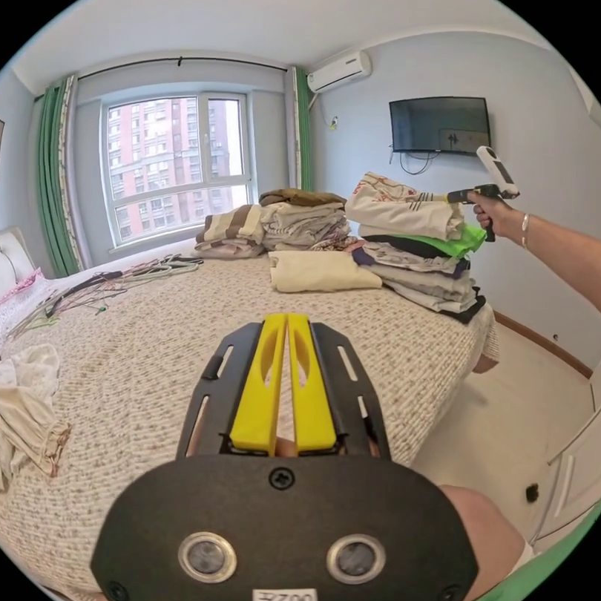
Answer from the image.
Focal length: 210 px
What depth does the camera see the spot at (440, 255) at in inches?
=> 20.8 inches.
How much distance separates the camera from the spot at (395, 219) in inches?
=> 22.0 inches.
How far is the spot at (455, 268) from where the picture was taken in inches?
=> 20.2 inches.
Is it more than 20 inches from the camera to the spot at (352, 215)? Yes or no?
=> Yes.
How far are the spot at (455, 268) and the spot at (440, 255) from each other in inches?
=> 2.3 inches.
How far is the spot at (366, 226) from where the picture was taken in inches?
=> 25.9 inches.
